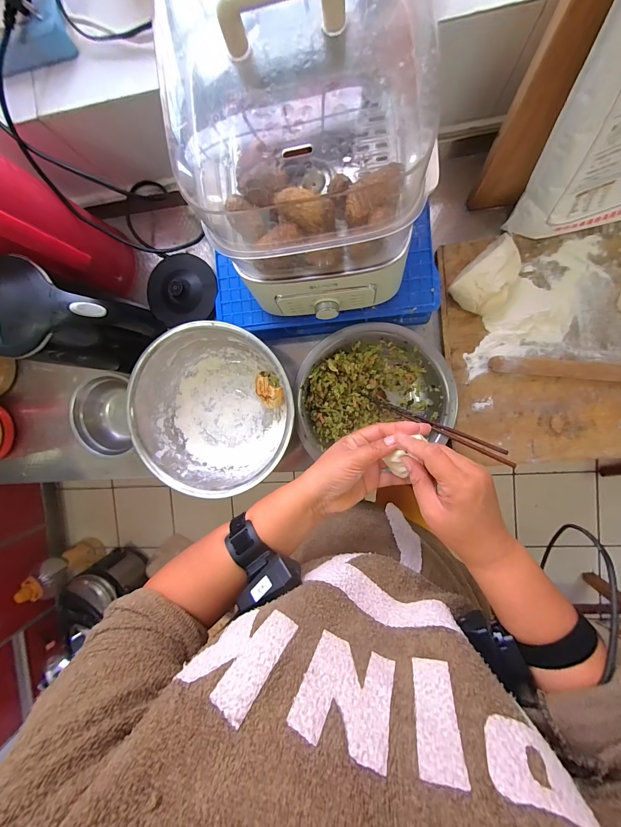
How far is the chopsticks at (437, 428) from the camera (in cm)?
52.0
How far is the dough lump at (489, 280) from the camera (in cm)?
49.8
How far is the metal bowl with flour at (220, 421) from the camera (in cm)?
56.2
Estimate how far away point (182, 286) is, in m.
0.582
